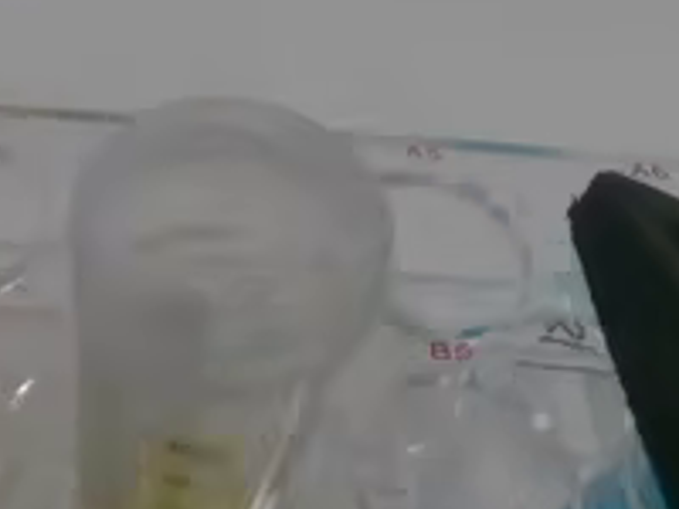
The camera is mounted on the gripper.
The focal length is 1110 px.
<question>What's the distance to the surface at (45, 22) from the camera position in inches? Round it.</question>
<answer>~11 inches</answer>
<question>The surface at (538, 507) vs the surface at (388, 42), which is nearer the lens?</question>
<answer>the surface at (538, 507)</answer>
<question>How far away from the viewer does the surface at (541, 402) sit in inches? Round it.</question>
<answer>~9 inches</answer>
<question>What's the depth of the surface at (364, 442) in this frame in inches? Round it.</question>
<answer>~9 inches</answer>
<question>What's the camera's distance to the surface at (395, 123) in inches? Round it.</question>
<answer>~11 inches</answer>
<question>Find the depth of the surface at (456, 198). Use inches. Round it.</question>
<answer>~11 inches</answer>
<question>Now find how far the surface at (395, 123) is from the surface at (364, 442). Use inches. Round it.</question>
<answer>~4 inches</answer>
